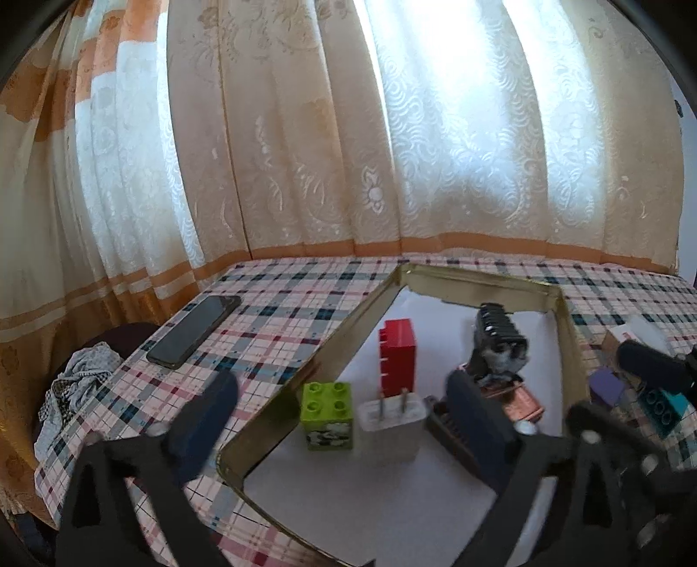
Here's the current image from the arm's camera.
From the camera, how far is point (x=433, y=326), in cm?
26.9 cm.
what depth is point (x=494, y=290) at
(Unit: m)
0.264 m.
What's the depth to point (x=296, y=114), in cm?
36.5 cm.
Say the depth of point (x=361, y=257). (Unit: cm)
47.3 cm.
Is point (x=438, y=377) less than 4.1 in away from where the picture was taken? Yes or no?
No.
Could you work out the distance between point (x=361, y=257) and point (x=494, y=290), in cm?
25.7 cm.
